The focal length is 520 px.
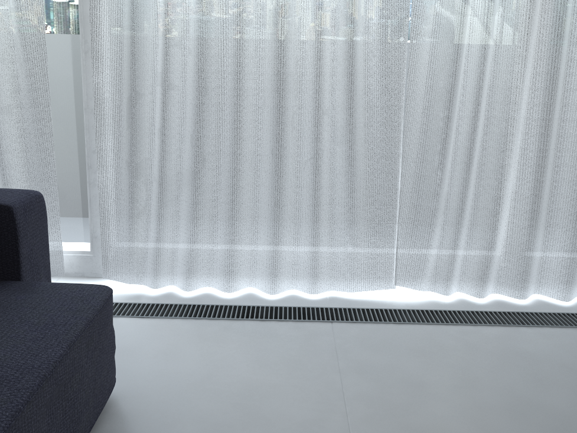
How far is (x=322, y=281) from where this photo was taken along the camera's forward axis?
2.02 metres

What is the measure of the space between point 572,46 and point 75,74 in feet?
6.06

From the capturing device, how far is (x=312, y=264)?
1.99 meters

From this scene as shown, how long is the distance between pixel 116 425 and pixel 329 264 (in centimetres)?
97

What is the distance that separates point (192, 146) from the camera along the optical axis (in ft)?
6.13

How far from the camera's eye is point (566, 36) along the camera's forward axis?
179cm

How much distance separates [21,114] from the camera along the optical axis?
1.93 metres

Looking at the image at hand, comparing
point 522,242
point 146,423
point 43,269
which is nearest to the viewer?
point 146,423

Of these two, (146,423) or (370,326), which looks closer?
(146,423)

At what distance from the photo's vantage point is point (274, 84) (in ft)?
5.89

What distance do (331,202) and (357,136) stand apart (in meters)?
0.28

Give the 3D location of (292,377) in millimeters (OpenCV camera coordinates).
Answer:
(12, 450, 1519)

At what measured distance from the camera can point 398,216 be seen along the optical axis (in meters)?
1.96

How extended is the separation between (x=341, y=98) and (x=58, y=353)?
122 cm

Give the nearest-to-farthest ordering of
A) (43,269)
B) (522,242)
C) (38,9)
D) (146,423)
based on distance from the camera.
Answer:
(146,423)
(43,269)
(38,9)
(522,242)

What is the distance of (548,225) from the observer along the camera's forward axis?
6.57 feet

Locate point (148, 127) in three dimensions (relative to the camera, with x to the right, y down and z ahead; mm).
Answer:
(-511, -323, 1883)

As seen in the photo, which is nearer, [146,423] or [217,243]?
[146,423]

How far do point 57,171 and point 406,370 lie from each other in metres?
1.50

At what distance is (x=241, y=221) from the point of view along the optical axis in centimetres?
196

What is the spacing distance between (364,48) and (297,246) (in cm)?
78

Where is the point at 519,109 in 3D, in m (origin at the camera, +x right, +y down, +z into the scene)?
(0.82, -0.38, 1.82)
